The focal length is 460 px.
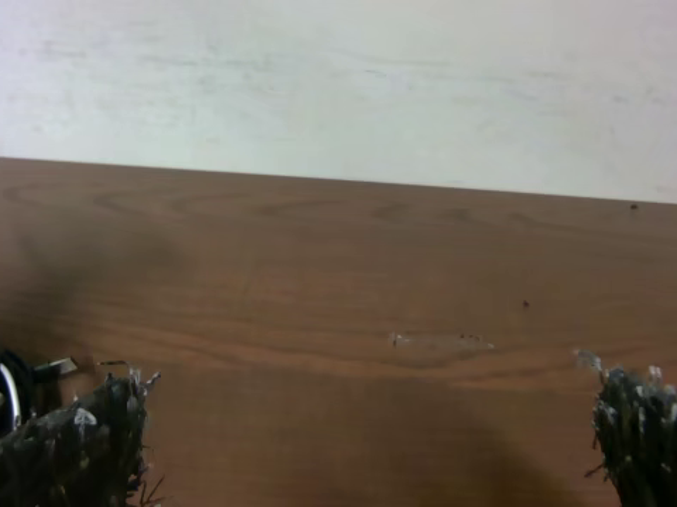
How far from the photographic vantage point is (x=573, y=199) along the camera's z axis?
0.59 m

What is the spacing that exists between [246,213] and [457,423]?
33.7 cm

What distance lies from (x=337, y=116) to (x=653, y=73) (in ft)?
1.23

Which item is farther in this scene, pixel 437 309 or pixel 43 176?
pixel 43 176

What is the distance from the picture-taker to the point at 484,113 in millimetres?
554

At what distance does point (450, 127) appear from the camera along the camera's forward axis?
0.57 m

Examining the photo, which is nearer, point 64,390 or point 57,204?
point 64,390

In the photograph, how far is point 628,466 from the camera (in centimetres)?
7.7

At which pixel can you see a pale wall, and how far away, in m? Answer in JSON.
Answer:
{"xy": [364, 71], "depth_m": 0.545}

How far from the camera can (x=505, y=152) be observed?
575 millimetres

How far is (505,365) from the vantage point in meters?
0.33

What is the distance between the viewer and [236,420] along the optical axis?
0.29 metres

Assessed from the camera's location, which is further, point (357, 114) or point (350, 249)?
point (357, 114)

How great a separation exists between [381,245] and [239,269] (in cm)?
14.6

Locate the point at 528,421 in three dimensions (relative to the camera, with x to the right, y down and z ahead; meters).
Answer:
(0.123, 0.109, 0.290)

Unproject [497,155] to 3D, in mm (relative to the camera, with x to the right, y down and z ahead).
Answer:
(205, -126, 579)

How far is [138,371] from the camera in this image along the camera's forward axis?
32.2 centimetres

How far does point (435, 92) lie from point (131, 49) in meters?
0.37
